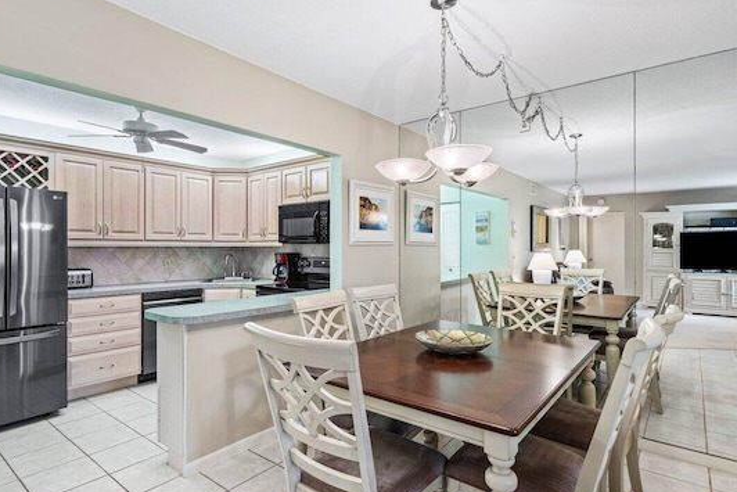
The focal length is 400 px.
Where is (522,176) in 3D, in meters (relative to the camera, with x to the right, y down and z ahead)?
(1.31, -0.58, 3.42)

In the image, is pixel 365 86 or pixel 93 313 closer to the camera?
pixel 365 86

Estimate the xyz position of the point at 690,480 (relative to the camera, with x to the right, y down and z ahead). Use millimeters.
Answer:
(1766, 1286, 2207)

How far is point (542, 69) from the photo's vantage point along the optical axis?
8.71 feet

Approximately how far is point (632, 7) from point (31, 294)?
422cm

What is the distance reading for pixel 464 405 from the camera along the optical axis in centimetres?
137

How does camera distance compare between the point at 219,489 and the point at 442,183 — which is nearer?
the point at 219,489

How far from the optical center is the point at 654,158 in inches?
106

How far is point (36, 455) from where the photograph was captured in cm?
246

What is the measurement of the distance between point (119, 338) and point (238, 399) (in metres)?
1.80

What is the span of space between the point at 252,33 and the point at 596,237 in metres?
2.63

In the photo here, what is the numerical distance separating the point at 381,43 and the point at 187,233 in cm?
322

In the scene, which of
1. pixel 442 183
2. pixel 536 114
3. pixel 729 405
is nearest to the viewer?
pixel 729 405

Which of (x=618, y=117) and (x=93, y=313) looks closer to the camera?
(x=618, y=117)

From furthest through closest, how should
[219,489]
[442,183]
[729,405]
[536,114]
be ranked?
[442,183] → [536,114] → [729,405] → [219,489]

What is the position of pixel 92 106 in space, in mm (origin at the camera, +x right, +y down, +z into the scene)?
(-2317, -1170, 3308)

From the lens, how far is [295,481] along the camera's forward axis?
147cm

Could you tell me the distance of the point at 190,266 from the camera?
481 cm

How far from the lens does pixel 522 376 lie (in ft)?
5.49

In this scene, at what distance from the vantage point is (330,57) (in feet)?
8.06

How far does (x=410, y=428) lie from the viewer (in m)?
2.09

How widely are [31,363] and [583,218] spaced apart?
426 centimetres

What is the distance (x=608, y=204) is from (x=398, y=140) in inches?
73.7
